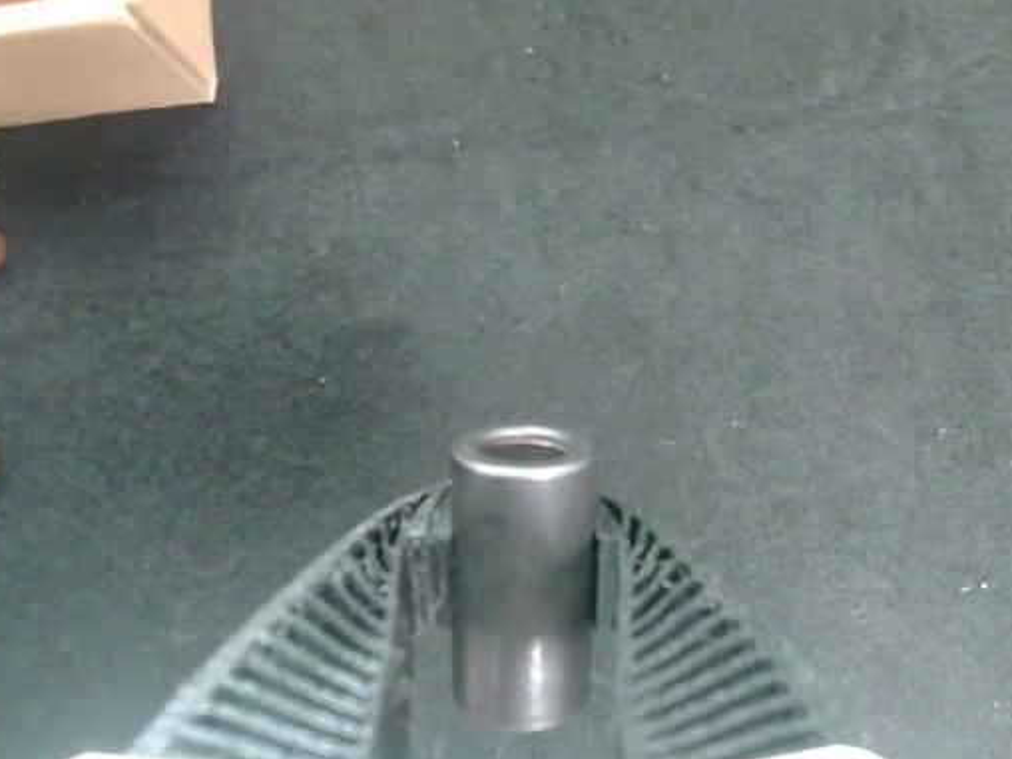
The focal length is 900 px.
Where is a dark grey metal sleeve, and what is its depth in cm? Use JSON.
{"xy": [522, 600], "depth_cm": 11.7}
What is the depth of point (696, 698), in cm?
9.1
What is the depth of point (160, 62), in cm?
19.3
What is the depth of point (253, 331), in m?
0.21
